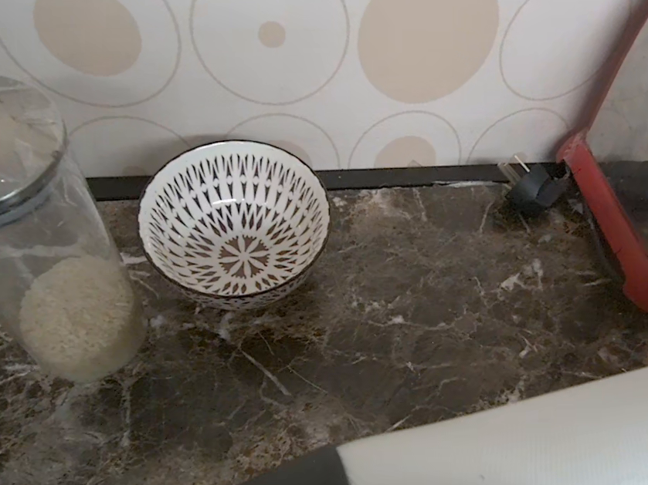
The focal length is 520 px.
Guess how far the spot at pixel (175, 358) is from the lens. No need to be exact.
34cm or so.
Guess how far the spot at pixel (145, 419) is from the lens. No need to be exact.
32cm or so.
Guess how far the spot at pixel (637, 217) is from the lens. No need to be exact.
36cm or so.
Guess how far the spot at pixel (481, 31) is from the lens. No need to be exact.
39cm or so.
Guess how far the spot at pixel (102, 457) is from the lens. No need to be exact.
30cm or so.
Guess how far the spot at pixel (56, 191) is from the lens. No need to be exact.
23cm or so.
